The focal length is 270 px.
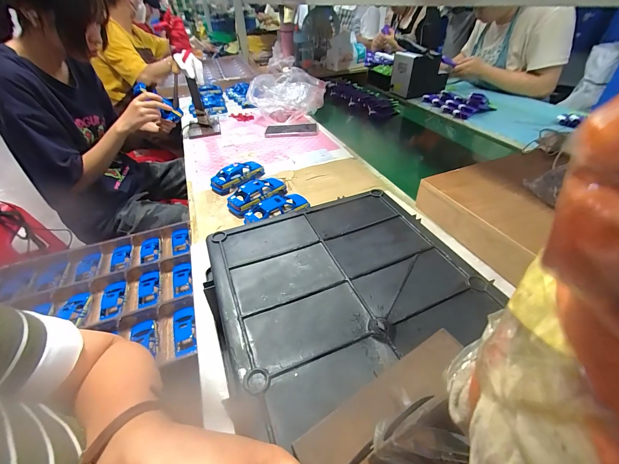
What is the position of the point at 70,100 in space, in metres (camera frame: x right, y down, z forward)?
(-0.706, -0.390, 0.798)

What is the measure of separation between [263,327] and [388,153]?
1.385 meters

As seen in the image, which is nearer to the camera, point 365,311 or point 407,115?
point 365,311

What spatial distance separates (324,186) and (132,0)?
61.46 inches

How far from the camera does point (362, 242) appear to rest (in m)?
0.348

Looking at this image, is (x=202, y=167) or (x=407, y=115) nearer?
(x=202, y=167)

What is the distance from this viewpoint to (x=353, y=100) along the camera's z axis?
1.045m

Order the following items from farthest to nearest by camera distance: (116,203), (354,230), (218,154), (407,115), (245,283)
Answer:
(407,115), (116,203), (218,154), (354,230), (245,283)

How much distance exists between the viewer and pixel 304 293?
0.953 ft

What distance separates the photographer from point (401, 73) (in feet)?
3.707

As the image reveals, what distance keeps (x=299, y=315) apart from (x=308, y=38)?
49.92 inches

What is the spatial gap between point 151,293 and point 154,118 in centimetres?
50.6

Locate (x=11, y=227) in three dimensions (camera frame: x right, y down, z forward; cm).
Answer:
(-119.0, -1.8, 107.7)

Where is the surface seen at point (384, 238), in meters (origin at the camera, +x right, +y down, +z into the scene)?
(0.098, 0.008, 0.351)

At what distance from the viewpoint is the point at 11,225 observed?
42.54 inches

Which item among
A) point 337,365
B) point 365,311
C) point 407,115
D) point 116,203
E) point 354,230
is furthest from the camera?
point 407,115

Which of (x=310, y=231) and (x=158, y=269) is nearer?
(x=310, y=231)

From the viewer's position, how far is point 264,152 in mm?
762

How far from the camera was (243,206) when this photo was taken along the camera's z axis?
0.535 m

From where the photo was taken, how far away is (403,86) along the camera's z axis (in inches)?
46.30

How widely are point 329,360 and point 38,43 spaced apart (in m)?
1.053

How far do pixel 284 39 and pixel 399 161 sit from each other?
851 millimetres

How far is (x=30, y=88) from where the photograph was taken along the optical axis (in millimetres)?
690
